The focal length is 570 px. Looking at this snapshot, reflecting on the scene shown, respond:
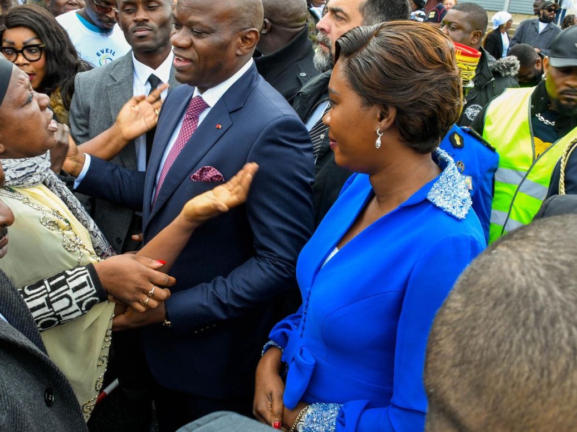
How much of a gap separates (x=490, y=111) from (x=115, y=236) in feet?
8.31

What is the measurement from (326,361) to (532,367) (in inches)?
49.0

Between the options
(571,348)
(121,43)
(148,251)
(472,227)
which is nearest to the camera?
(571,348)

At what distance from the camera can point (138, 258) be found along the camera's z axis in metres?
2.30

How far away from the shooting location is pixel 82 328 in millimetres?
2132

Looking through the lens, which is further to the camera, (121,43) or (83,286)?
(121,43)

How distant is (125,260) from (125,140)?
3.87 ft

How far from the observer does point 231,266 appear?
2.53 m

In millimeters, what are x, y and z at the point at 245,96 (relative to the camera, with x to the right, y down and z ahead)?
(-192, -534, 2531)

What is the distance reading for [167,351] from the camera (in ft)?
8.47

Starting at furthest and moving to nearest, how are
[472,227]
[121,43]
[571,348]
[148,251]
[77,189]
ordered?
[121,43] → [77,189] → [148,251] → [472,227] → [571,348]

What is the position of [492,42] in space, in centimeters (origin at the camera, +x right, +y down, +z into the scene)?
(381, -325, 1096)

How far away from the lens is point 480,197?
10.5ft

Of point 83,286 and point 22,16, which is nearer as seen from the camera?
point 83,286

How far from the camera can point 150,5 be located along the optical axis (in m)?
3.79

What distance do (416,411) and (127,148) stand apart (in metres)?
2.30

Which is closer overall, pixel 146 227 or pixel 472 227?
pixel 472 227

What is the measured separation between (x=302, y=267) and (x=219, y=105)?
0.86 metres

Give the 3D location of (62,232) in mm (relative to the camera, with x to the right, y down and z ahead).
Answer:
(-839, 60, 2052)

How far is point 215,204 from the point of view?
7.21ft

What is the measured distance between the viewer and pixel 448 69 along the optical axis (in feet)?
6.09

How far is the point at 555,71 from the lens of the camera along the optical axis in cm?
374

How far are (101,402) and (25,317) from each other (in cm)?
220
